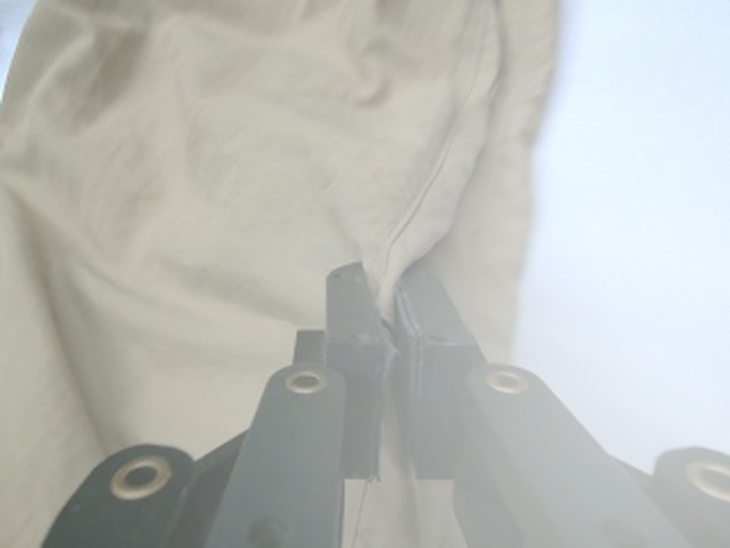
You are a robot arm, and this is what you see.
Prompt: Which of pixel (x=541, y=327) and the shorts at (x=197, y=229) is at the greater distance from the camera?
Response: The shorts at (x=197, y=229)

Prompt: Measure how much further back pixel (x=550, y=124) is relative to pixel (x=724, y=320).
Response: 1.9 in

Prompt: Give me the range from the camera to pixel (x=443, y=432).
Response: 3.2 in

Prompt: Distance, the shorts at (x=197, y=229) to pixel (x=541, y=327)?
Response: 4.6 in

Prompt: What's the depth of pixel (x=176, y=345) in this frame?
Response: 6.0 in

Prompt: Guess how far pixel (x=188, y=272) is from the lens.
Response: 6.5 in

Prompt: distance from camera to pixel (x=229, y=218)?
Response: 6.7 in

